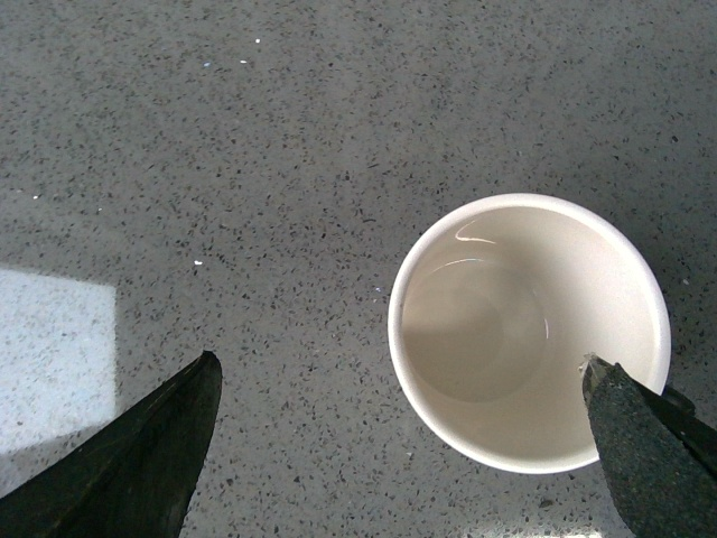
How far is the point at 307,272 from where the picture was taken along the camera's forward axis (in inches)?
9.31

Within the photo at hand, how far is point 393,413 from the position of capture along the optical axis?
0.731 feet

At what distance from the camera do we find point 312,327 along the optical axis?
0.760 ft

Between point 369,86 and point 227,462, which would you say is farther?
point 369,86

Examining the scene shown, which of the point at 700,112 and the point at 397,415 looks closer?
the point at 397,415

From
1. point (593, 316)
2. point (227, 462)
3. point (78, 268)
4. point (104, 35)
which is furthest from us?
point (104, 35)

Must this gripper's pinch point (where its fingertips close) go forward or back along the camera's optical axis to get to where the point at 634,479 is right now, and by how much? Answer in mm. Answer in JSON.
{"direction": "back", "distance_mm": 18}

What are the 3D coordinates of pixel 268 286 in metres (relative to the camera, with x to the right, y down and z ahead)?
(-0.047, 0.006, 0.236)

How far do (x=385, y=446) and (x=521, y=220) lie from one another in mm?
127

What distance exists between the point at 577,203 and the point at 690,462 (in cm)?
19.2

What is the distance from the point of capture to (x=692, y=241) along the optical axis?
0.759ft

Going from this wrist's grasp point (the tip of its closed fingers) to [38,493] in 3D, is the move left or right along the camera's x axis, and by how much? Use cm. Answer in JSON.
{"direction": "left", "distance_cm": 5.2}

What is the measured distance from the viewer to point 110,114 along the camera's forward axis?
0.26 metres

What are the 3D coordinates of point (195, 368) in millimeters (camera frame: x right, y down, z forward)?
(-33, 19, 91)

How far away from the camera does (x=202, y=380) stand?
8.9 centimetres

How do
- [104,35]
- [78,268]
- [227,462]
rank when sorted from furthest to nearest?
1. [104,35]
2. [78,268]
3. [227,462]

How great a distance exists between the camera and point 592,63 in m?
0.25

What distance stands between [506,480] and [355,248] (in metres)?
0.14

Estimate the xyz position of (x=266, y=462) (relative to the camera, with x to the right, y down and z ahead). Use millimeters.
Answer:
(-45, 92, 221)

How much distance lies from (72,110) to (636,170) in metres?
0.32

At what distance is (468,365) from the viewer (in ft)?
0.73

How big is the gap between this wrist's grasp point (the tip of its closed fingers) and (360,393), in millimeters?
129

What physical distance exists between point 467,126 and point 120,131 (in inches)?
7.78

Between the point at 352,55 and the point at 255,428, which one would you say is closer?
the point at 255,428

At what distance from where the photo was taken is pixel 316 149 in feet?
0.81

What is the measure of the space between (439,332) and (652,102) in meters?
0.18

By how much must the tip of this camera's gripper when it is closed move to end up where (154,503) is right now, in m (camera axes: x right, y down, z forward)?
(-0.043, 0.017, -0.027)
